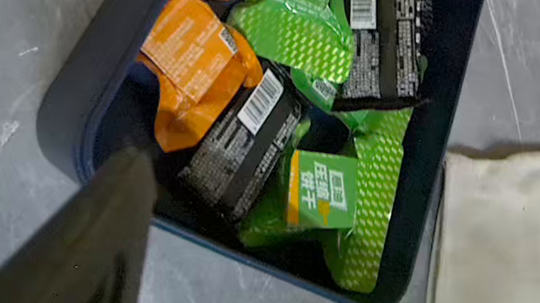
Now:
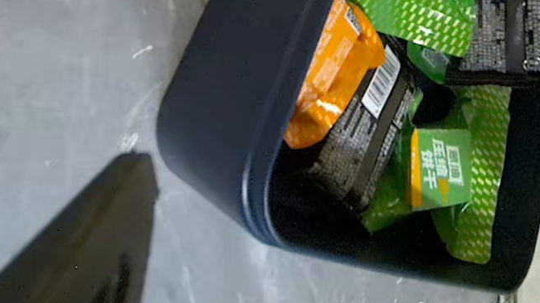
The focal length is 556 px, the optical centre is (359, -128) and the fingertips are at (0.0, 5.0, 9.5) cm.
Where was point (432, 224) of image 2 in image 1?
[320, 253]
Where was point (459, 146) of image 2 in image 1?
[344, 173]
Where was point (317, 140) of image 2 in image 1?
[188, 145]
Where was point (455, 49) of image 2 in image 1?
[335, 75]
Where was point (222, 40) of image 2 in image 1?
[91, 38]
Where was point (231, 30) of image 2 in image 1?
[98, 30]
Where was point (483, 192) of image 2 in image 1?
[371, 223]
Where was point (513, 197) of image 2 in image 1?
[405, 230]
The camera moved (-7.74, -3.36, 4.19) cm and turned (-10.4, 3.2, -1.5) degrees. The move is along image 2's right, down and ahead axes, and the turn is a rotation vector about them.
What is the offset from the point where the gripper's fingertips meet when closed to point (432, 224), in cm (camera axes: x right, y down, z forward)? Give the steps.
Same point in image 1: (320, 253)
Lens distortion: small
With the camera's turn undone = (320, 253) rotated by (10.4, -3.2, 1.5) degrees = (286, 120)
Disparity in x = 286 − 432 = -146 px
Pixels from centre = 286 − 359 = -73 px
Depth = (focal length × move right − pixels from centre × move ahead) ÷ disparity = (556 × (-7.74) − (-73) × 4.19) ÷ (-146) = (-4303.44 − (-305.87)) ÷ (-146) = -3997.57 ÷ (-146) = 27.4 cm
Right of the camera ≈ 3.6 cm
Down from the camera ≈ 16.4 cm
Offset = (right, down, depth) − fingertips = (3.6, 16.4, 27.4) − (0.0, 5.0, 9.5) = (3.6, 11.4, 17.9) cm
Would the fingertips close on that exact spot? no
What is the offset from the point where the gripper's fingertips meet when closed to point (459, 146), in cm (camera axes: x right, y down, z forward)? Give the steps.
Same point in image 1: (344, 173)
Lens distortion: small
With the camera's turn undone = (344, 173) rotated by (10.4, -3.2, 1.5) degrees = (309, 53)
Disparity in x = 309 − 459 = -150 px
Pixels from centre = 309 − 359 = -50 px
Depth = (focal length × move right − pixels from centre × move ahead) ÷ disparity = (556 × (-7.74) − (-50) × 4.19) ÷ (-150) = (-4303.44 − (-209.5)) ÷ (-150) = -4093.94 ÷ (-150) = 27.3 cm
Right of the camera ≈ 4.9 cm
Down from the camera ≈ 12.7 cm
Offset = (right, down, depth) − fingertips = (4.9, 12.7, 27.3) − (0.0, 5.0, 9.5) = (4.9, 7.7, 17.8) cm
Would the fingertips close on that exact spot? no
